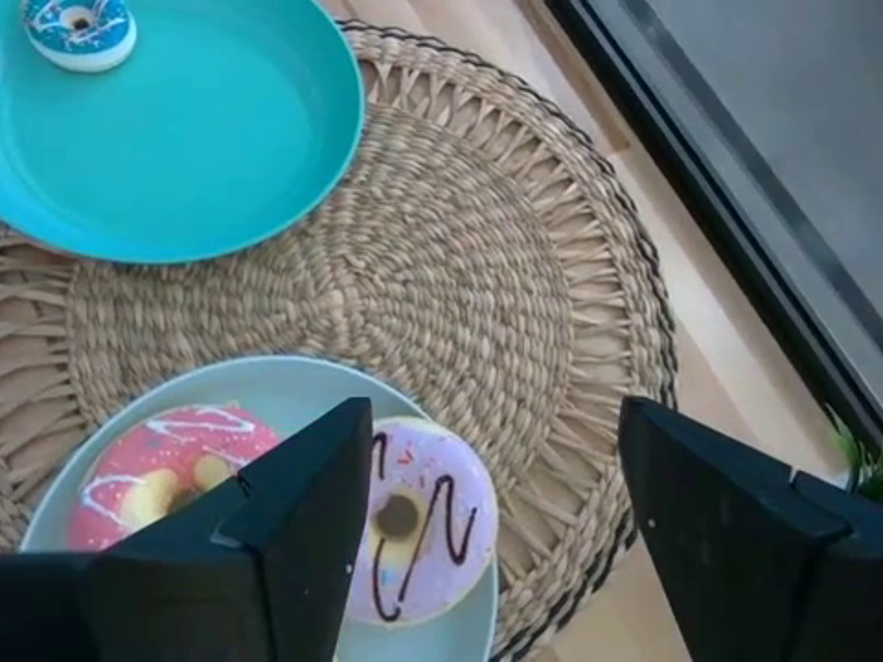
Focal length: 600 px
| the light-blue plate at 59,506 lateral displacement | left: 16.1 centimeters |
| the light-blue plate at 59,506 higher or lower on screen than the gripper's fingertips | lower |
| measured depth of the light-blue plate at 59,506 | 22.7 centimeters |
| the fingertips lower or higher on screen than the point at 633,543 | higher |
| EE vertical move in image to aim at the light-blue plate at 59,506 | down |
